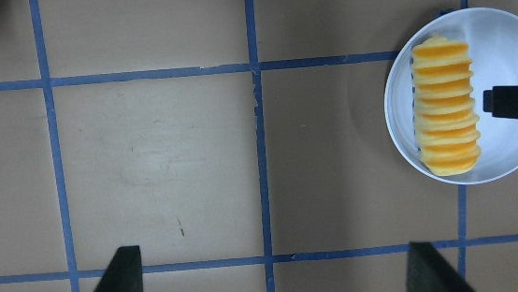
Query: Please estimate the real-world length of the bread at x=446, y=132, taking its longest visible dimension. (in centimetres) No need to be exact.
Result: approx. 15 centimeters
Query: Could you estimate how far the bread at x=446, y=132 is from the camera? (in centimetres) No need to be exact.
Result: approx. 47 centimeters
